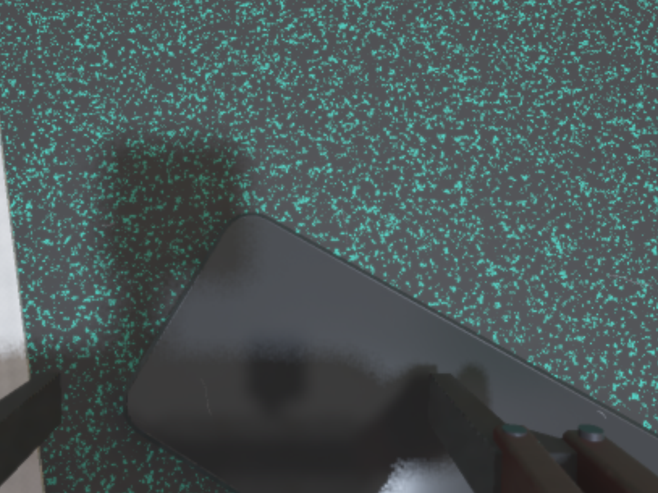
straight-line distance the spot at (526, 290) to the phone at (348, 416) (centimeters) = 7.0
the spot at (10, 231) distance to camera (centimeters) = 16.9
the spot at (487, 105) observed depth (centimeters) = 19.5
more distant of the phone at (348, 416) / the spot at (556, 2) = spot at (556, 2)
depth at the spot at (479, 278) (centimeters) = 18.2
